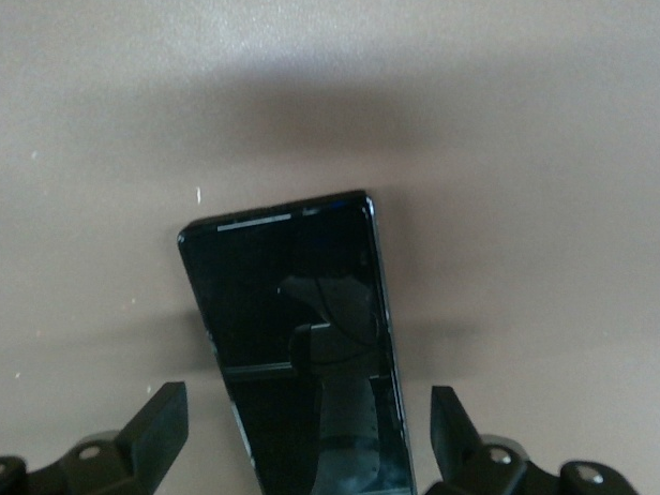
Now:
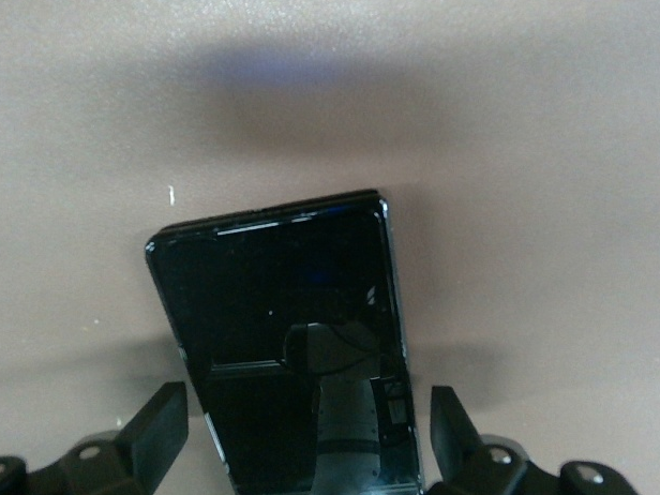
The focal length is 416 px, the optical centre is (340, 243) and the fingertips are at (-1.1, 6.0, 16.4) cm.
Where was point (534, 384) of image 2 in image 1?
[504, 355]
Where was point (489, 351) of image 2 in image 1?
[463, 326]
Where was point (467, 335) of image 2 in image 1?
[444, 312]
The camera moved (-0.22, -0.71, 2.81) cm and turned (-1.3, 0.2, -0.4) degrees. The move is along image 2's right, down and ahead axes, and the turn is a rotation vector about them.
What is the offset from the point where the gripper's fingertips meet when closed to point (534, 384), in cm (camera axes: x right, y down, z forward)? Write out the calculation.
Same point in image 1: (504, 355)
Lens distortion: small
With the camera's turn undone = (504, 355) rotated by (1.3, -0.2, 0.4) degrees = (501, 346)
Shift in y = 346 - 384 = -38 px
Pixels from centre = 346 - 243 = 103 px
Depth = (focal length * move down - pixels from centre * move ahead) / shift = (416 * (-0.71) - 103 * 2.81) / (-38) = (-295.36 - 289.43) / (-38) = -584.79 / (-38) = 15.4 cm
Right of the camera = (x - centre x) * depth / focal length = (534 - 340) * 15.4 / 416 = 7.2 cm
Down from the camera = (y - centre y) * depth / focal length = (384 - 243) * 15.4 / 416 = 5.2 cm
From the fingertips = (right, down, depth) - fingertips = (7.2, 5.2, 15.4) - (-1.1, 6.0, 16.4) = (8.3, -0.8, -1.0) cm
Is that point where the fingertips would close? no
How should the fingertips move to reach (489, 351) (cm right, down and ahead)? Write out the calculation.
Same point in image 1: (463, 326)
Lens distortion: small
With the camera's turn undone = (463, 326) rotated by (1.3, -0.2, 0.4) degrees = (460, 317)
Shift in y = 317 - 351 = -34 px
Pixels from centre = 317 - 243 = 74 px
Depth = (focal length * move down - pixels from centre * move ahead) / shift = (416 * (-0.71) - 74 * 2.81) / (-34) = (-295.36 - 207.94) / (-34) = -503.3 / (-34) = 14.8 cm
Right of the camera = (x - centre x) * depth / focal length = (489 - 340) * 14.8 / 416 = 5.3 cm
Down from the camera = (y - centre y) * depth / focal length = (351 - 243) * 14.8 / 416 = 3.8 cm
From the fingertips = (right, down, depth) - fingertips = (5.3, 3.8, 14.8) - (-1.1, 6.0, 16.4) = (6.4, -2.2, -1.6) cm
Is that point where the fingertips would close? no
